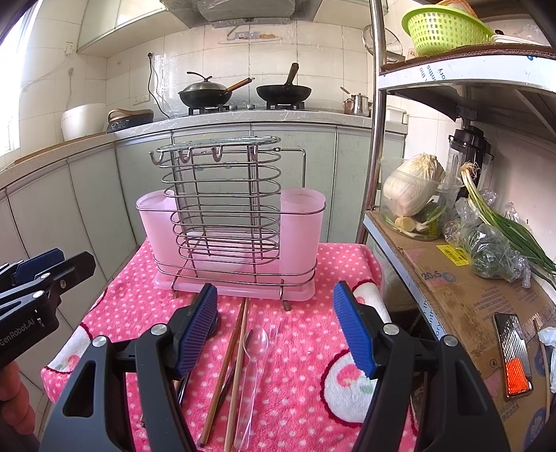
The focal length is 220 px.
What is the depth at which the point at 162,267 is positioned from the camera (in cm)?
33.2

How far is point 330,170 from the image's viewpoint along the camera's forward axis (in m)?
1.027

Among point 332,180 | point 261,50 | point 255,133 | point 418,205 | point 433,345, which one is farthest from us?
point 261,50

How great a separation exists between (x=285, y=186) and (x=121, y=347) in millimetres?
1038

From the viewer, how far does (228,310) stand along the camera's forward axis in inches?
12.62

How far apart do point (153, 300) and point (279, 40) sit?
64.93 inches

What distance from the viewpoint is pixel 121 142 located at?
0.912 metres

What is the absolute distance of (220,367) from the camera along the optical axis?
233mm

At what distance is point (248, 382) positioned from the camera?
21.1 centimetres

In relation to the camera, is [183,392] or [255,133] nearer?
[183,392]

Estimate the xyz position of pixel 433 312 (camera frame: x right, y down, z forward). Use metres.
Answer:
(0.252, 0.138, 0.272)

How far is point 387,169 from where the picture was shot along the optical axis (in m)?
0.477

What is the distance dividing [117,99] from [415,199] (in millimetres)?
2044

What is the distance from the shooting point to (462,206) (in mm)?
377

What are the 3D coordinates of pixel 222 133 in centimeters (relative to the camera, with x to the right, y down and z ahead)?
(-25.3, -42.9, 93.6)

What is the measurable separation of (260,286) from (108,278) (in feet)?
3.518

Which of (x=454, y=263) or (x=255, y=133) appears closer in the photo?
(x=454, y=263)
